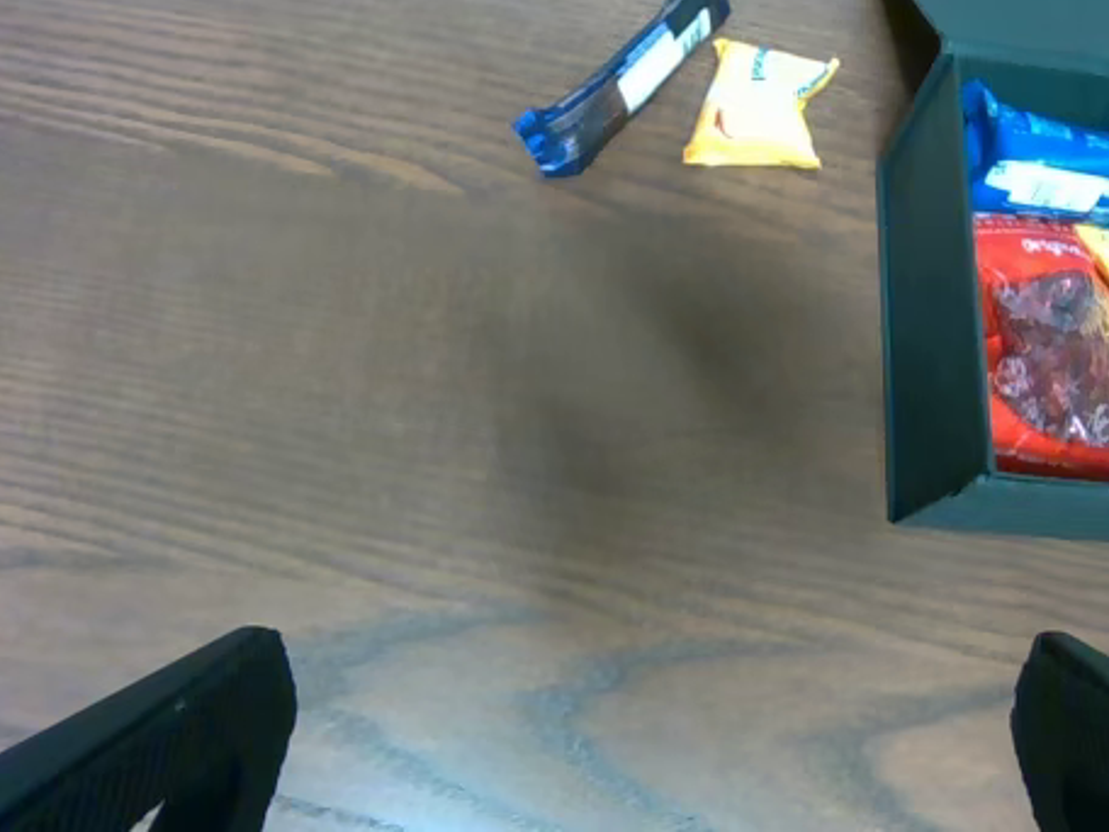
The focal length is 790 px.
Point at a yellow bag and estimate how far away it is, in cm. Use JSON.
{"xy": [752, 135], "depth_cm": 36.5}
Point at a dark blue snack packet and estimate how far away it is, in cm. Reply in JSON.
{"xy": [563, 130], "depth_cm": 35.4}
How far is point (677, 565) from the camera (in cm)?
31.7
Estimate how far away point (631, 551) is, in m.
0.318
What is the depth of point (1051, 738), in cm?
8.7
